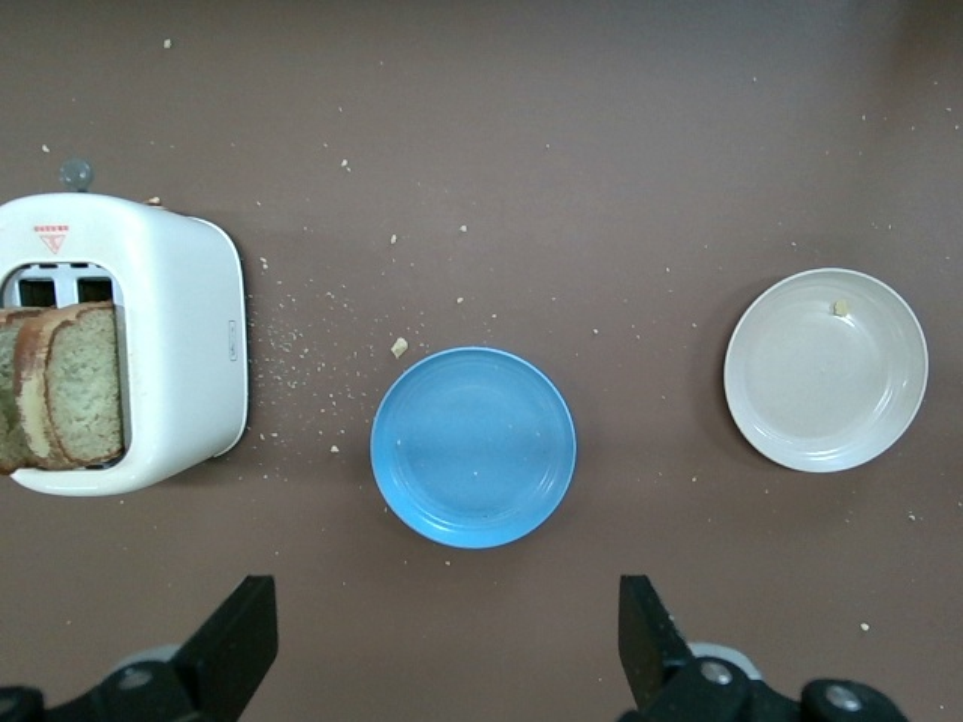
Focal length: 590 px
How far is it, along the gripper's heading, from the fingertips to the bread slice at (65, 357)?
About 207 mm along the axis.
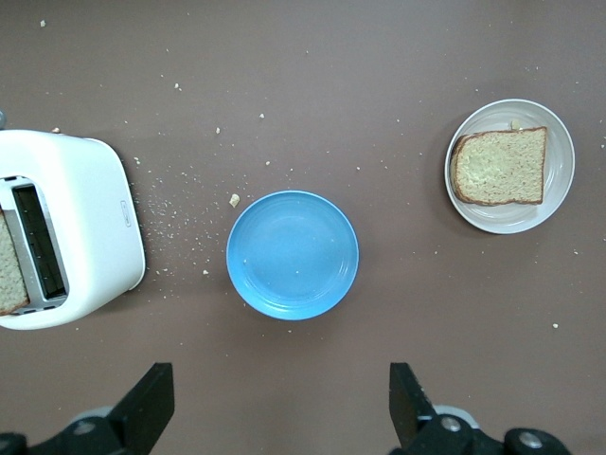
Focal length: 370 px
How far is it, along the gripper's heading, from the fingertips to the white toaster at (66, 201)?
About 241 mm along the axis.
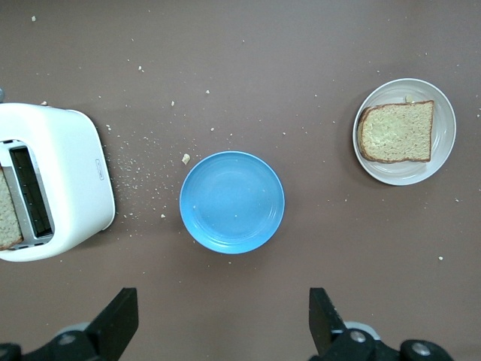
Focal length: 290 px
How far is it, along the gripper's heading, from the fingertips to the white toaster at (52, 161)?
About 241 mm along the axis.
